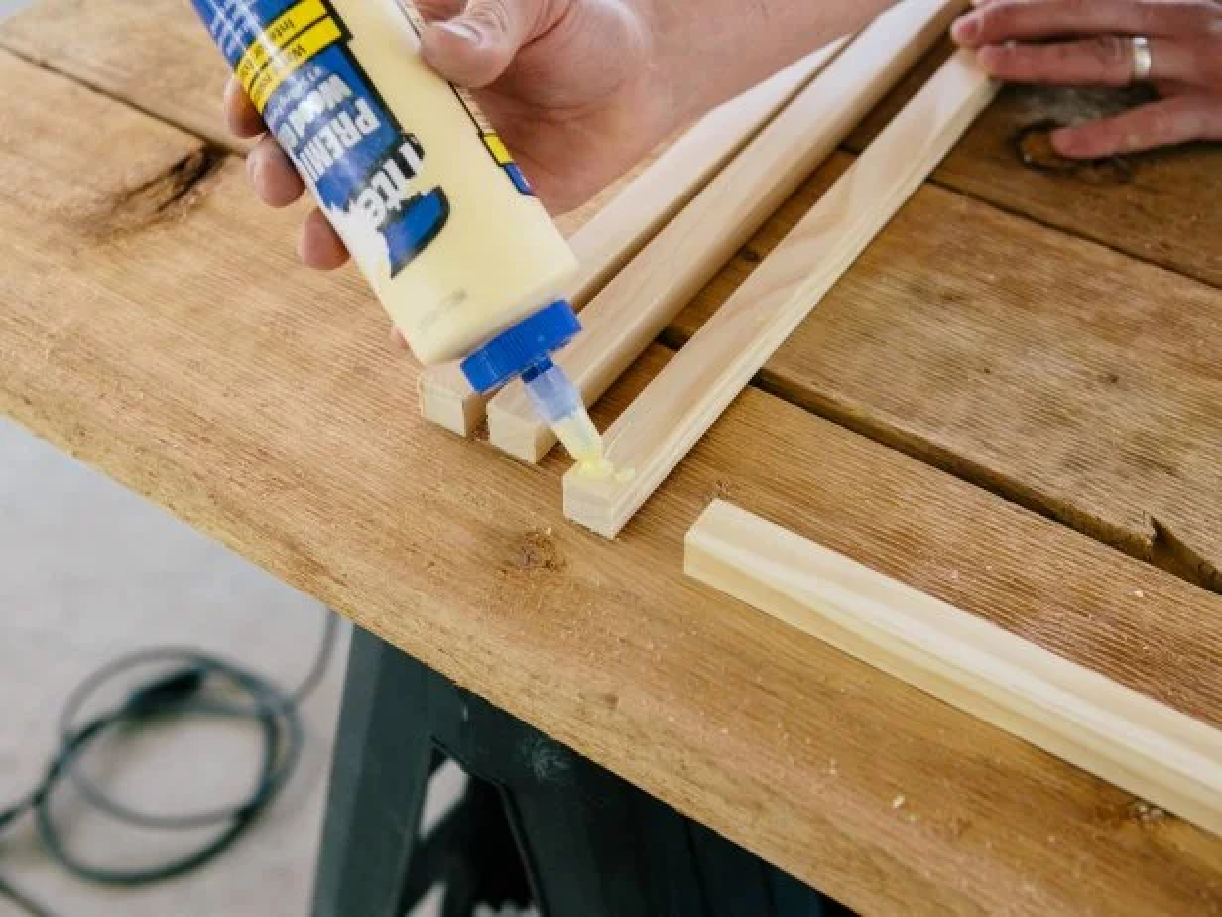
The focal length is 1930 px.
Q: Relative to the camera, is the surface at x=441, y=544 farther off than the surface at x=879, y=243?
A: no
Q: Distance of the narrow wood trim piece @ x=774, y=300 relative to the wood knot @ x=157, y=197?
A: ~26.8 cm
Q: Distance of the narrow wood trim piece @ x=774, y=300 from the lens?
A: ~76.4 cm
Q: What distance separates the wood knot @ x=157, y=197 from the camera?
A: ~81.9 cm
